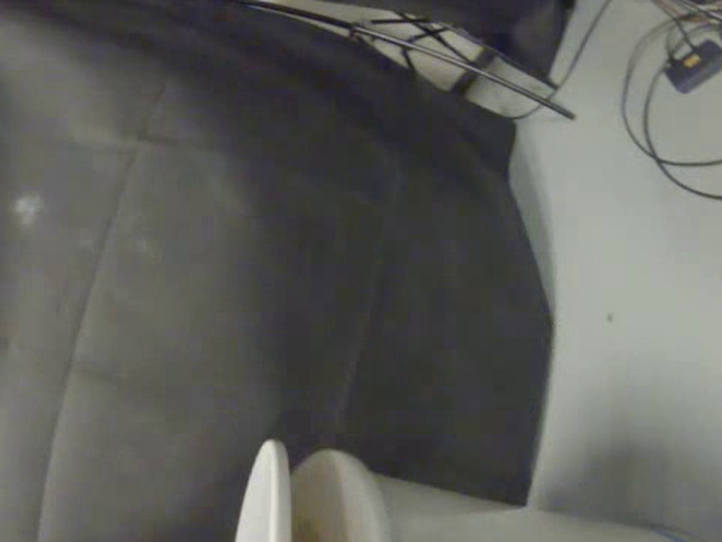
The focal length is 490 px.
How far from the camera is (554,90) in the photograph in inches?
31.58

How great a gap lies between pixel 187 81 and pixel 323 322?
0.423 meters

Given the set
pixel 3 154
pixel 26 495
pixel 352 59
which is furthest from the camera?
pixel 352 59

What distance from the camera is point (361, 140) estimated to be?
64.6 centimetres

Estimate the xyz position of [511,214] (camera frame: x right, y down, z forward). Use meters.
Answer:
(0.222, -0.104, 0.702)

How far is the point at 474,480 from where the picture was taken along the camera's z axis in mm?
530

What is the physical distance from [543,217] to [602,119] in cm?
21.3

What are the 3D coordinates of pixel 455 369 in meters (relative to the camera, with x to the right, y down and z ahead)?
(0.117, 0.134, 0.578)

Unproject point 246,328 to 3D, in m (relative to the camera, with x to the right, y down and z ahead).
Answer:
(-0.129, 0.072, 0.539)

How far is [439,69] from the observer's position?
981 millimetres

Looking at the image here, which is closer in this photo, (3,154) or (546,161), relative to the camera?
(3,154)

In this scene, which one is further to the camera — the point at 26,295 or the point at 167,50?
the point at 167,50

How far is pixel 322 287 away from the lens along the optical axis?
573 millimetres

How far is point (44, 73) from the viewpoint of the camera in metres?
0.551

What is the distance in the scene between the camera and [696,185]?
0.436 m

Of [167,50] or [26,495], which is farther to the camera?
[167,50]

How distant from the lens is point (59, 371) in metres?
0.483

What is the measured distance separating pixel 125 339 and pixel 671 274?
0.603 metres

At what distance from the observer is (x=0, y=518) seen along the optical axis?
418 mm

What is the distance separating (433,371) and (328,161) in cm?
32.8

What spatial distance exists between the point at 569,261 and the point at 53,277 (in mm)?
651

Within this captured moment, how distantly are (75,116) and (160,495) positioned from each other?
57.9 centimetres

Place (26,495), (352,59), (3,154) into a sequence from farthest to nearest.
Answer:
1. (352,59)
2. (3,154)
3. (26,495)
